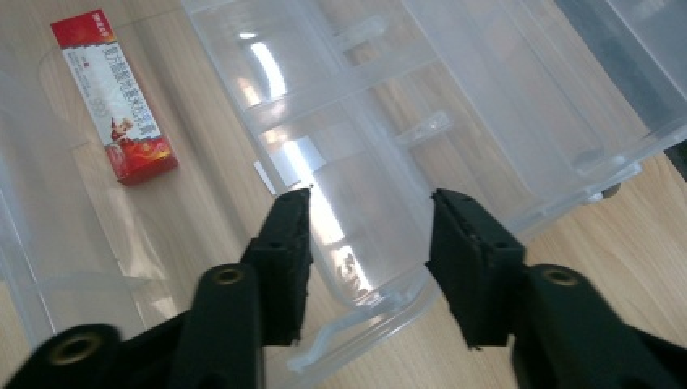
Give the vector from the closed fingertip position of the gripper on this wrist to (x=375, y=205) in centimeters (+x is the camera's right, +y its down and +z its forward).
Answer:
(1.8, 0.3, 18.4)

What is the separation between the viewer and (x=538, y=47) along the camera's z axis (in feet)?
1.236

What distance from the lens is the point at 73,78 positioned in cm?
28.8

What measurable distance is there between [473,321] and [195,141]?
0.270 m

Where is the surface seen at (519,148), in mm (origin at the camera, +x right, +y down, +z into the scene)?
(169, -44, 337)

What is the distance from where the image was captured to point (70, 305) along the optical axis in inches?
9.63

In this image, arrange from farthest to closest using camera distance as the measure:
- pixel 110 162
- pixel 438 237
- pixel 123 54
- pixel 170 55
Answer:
pixel 170 55 → pixel 123 54 → pixel 110 162 → pixel 438 237

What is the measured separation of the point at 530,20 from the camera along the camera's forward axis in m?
0.385

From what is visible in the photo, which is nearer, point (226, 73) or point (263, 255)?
point (263, 255)

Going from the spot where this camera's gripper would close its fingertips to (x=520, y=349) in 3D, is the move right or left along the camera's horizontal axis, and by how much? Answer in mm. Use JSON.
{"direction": "right", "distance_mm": 25}

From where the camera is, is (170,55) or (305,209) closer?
(305,209)

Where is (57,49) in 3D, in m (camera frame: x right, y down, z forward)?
(-0.239, -0.121, 0.293)

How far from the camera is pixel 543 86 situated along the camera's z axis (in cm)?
36.3

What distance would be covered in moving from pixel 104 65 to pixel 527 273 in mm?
317

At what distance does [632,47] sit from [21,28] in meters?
0.609

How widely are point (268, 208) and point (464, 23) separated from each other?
0.280m

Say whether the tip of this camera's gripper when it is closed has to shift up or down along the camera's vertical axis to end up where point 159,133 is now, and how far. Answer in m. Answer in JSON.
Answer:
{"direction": "up", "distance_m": 0.051}

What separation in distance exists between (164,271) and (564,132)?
15.18 inches

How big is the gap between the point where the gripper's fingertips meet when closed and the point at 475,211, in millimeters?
35

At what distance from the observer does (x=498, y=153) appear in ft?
1.088

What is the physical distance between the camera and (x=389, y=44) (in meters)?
0.343

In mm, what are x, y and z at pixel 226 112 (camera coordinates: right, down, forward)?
(-99, -69, 299)

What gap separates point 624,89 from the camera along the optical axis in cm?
38.2

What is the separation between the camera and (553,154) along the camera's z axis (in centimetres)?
34.1

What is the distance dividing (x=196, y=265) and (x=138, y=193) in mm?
73

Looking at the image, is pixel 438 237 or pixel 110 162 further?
pixel 110 162

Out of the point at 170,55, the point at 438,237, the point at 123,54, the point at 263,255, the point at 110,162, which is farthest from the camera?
the point at 170,55
